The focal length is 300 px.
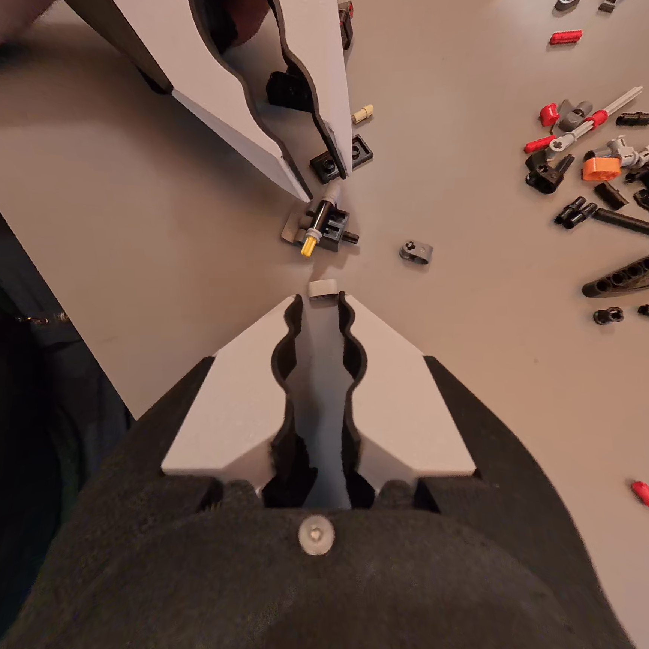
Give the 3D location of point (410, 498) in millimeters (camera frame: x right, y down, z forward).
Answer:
(16, 33, 58)

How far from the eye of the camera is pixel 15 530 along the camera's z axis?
16.7 centimetres

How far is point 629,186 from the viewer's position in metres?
0.159

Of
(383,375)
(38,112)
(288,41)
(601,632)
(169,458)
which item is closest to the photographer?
(601,632)

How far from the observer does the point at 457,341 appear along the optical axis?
149 millimetres

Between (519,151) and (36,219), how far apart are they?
0.914ft

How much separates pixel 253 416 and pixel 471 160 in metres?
0.177

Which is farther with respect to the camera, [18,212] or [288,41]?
[18,212]

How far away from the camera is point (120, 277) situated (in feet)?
0.545

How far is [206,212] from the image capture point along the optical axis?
17.1 centimetres

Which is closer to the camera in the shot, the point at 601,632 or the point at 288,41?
the point at 601,632

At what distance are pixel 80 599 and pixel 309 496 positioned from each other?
0.356 feet

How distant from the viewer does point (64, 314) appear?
0.229 meters

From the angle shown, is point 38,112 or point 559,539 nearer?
point 559,539

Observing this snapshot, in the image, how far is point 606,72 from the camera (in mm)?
173

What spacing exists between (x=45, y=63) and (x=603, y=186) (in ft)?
1.134

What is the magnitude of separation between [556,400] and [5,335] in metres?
0.309

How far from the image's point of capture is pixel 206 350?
0.510 ft

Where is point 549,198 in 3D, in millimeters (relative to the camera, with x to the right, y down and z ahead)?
(118, -66, 161)

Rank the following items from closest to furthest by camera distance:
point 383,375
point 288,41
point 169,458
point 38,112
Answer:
point 169,458 → point 383,375 → point 288,41 → point 38,112

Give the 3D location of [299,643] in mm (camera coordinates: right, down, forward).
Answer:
(-3, 41, 39)

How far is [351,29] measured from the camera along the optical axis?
7.13 inches

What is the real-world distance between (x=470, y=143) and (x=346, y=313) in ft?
0.423
